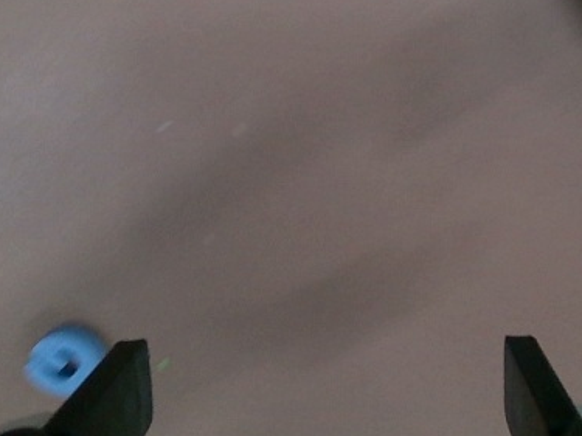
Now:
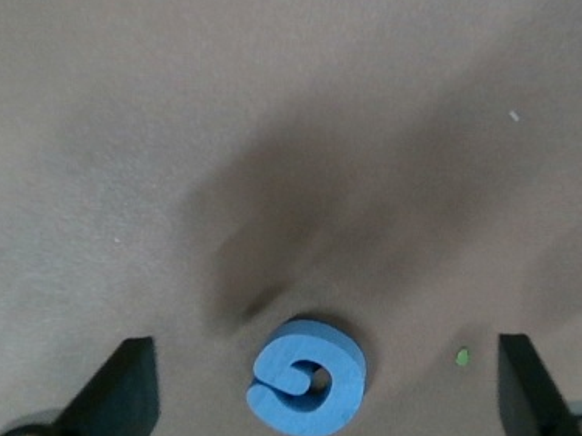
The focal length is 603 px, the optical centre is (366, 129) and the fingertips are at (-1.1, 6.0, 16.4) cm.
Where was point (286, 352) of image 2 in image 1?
[53, 345]
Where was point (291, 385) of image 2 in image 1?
[54, 364]
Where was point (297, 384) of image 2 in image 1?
[58, 364]
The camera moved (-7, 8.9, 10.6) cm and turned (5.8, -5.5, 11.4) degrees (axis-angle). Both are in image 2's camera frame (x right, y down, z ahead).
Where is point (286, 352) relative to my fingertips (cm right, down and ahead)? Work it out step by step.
Same point in image 1: (53, 345)
Lens distortion: small
Without the rotation = (53, 345) rotated by (-5.8, 5.5, -11.4) degrees = (164, 459)
Parallax in x = 164 - 286 = -122 px
Pixels from centre = 164 - 366 = -202 px
Depth = (focal length · move right - pixels from centre · move ahead) / parallax = (603 · (-7) - (-202) · 10.6) / (-122) = (-4221 - (-2141.2)) / (-122) = -2079.8 / (-122) = 17.0 cm
Right of the camera = (x - centre x) · depth / focal length = (286 - 366) · 17.0 / 603 = -2.3 cm
Down from the camera = (y - centre y) · depth / focal length = (352 - 129) · 17.0 / 603 = 6.3 cm
Offset = (right, down, depth) - fingertips = (-2.3, 6.3, 17.0) - (-1.1, 6.0, 16.4) = (-1.2, 0.3, 0.6) cm
Between the fingers? maybe
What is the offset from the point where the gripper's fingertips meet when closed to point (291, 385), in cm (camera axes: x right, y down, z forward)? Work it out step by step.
Same point in image 1: (54, 364)
Lens distortion: small
Without the rotation = (54, 364) rotated by (-5.8, 5.5, -11.4) degrees = (168, 479)
Parallax in x = 168 - 291 = -123 px
Pixels from centre = 168 - 366 = -198 px
Depth = (focal length · move right - pixels from centre · move ahead) / parallax = (603 · (-7) - (-198) · 10.6) / (-123) = (-4221 - (-2098.8)) / (-123) = -2122.2 / (-123) = 17.3 cm
Right of the camera = (x - centre x) · depth / focal length = (291 - 366) · 17.3 / 603 = -2.2 cm
Down from the camera = (y - centre y) · depth / focal length = (385 - 129) · 17.3 / 603 = 7.3 cm
Offset = (right, down, depth) - fingertips = (-2.2, 7.3, 17.3) - (-1.1, 6.0, 16.4) = (-1.1, 1.3, 0.9) cm
Between the fingers? maybe
